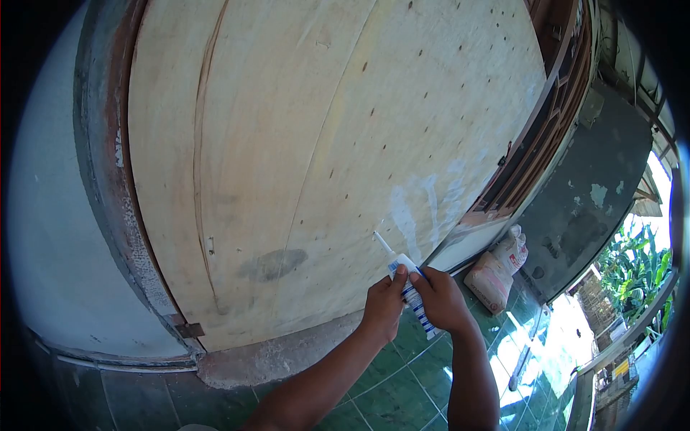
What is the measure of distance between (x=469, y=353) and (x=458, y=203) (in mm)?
416

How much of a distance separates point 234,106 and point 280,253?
0.23m

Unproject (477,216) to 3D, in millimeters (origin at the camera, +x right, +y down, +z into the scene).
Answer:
(599, -7, 887)

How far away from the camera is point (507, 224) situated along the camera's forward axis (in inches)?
63.79

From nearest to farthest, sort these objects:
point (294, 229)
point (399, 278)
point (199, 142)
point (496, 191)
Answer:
point (199, 142), point (294, 229), point (399, 278), point (496, 191)

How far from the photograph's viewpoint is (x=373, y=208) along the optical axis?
36.8 cm

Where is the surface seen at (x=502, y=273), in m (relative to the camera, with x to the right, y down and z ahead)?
(1.226, 0.434, 1.392)

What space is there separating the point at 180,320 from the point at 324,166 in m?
0.42

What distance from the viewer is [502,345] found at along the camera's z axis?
1031 mm

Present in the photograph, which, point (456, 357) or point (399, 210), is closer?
point (456, 357)

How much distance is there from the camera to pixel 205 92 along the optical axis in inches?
4.98

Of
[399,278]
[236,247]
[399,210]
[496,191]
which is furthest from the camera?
[496,191]

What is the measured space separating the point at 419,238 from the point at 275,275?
404mm

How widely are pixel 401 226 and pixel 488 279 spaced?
123.5cm

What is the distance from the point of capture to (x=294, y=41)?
0.435ft

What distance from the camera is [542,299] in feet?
5.46

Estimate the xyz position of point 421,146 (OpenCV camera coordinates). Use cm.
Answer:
(11.4, -10.9, 31.0)

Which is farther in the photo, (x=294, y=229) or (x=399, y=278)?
(x=399, y=278)

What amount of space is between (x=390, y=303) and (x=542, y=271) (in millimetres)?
2541

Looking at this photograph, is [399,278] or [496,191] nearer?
[399,278]

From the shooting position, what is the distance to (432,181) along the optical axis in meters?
0.41

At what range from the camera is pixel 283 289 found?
1.379 feet

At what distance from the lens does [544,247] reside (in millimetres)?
1684
